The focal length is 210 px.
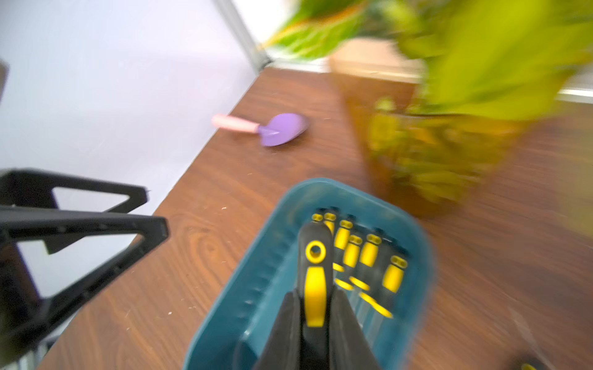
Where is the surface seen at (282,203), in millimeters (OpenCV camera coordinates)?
(-26, 21, 259)

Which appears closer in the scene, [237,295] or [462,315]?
[462,315]

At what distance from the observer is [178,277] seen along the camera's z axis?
35.0cm

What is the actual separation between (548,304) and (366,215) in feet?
0.544

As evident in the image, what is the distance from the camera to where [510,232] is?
0.701 ft

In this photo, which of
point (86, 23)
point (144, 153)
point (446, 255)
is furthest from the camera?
point (144, 153)

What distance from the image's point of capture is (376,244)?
0.778 ft

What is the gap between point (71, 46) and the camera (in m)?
0.325

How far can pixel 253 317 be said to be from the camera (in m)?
0.264

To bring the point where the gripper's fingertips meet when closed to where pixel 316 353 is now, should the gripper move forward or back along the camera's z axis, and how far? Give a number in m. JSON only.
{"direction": "back", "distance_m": 0.032}

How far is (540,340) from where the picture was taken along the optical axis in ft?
0.567

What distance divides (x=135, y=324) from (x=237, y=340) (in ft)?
0.699

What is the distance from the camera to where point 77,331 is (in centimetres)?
37.9

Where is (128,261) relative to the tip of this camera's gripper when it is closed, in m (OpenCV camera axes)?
(-0.116, -0.004, 0.041)

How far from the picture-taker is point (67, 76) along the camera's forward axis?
1.085 ft

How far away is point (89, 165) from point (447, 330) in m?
0.580

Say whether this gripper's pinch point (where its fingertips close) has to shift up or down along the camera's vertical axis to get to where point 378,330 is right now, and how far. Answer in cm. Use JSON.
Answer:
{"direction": "down", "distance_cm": 8.5}

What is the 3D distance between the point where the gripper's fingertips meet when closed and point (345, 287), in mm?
154

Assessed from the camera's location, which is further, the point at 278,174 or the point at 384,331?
the point at 278,174

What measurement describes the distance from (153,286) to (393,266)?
1.282 ft

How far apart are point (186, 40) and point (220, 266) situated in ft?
1.453

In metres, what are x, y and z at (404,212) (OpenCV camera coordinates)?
(0.094, 0.023, 0.193)

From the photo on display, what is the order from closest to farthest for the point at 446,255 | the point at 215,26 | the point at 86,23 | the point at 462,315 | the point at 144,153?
the point at 462,315
the point at 446,255
the point at 86,23
the point at 144,153
the point at 215,26

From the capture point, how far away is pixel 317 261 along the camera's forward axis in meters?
0.086

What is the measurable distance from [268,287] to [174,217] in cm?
27.4

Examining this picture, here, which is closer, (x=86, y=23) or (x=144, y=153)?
(x=86, y=23)

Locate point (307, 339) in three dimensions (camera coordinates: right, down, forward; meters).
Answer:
(0.001, 0.047, 0.068)
